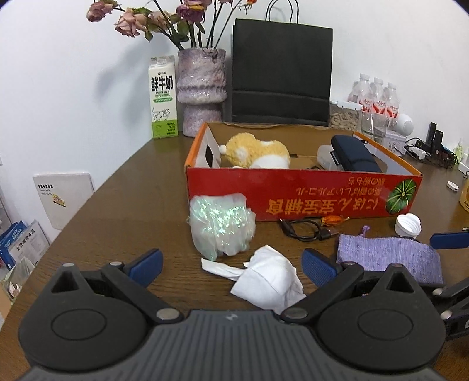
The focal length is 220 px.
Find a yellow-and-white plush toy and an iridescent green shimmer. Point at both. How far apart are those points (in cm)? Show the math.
Yellow-and-white plush toy: at (255, 151), depth ≈ 32.8 cm
Iridescent green shimmer: at (220, 226), depth ≈ 18.1 cm
Difference in the image plane ≈ 10.3 cm
Depth difference = 32.8 - 18.1 = 14.7 cm
Straight-line distance = √(difference in the image plane² + depth difference²) = √(10.3² + 14.7²) = 17.9 cm
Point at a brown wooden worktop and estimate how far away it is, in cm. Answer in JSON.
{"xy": [123, 199], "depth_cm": 30.7}
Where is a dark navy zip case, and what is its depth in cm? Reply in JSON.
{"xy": [355, 157], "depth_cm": 29.6}
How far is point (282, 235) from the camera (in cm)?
24.3
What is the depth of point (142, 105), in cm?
63.8
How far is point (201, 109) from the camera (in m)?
0.537
